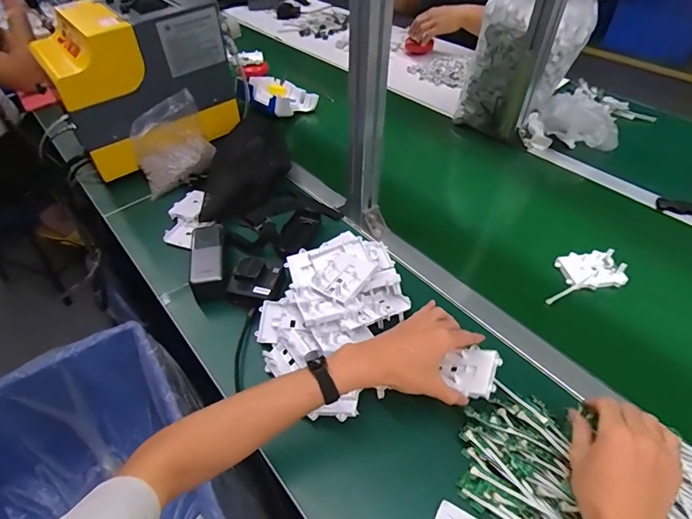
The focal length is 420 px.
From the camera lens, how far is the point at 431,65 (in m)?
1.19

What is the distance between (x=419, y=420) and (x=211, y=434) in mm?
250

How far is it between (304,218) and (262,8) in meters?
1.13

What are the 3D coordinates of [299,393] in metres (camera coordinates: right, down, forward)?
(-0.049, 0.139, 0.435)

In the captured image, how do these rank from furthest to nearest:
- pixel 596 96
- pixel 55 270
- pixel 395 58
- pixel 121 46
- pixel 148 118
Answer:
pixel 55 270
pixel 395 58
pixel 596 96
pixel 148 118
pixel 121 46

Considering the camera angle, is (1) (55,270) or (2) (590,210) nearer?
(2) (590,210)

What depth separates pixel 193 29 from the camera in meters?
0.77

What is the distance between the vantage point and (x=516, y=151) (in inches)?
41.20

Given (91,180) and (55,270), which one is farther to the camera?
(55,270)

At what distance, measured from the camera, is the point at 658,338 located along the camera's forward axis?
3.318 feet

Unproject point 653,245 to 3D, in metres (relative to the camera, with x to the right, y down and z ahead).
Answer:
(0.664, -0.029, 0.987)

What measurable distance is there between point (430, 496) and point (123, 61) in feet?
2.65

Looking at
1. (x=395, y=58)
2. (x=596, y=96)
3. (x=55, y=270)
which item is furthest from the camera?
(x=55, y=270)

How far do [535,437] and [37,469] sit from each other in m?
0.90

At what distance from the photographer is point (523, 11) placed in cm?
83.6

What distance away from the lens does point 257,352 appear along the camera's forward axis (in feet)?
1.92

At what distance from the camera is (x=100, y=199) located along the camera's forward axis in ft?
2.82

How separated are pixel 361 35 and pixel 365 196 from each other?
25.5cm

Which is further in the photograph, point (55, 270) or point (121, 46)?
point (55, 270)

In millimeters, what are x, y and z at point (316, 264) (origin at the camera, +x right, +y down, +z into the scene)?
(-47, 9, 646)

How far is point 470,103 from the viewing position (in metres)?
0.97

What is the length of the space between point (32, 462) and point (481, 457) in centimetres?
84.0

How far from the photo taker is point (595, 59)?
7.211 ft
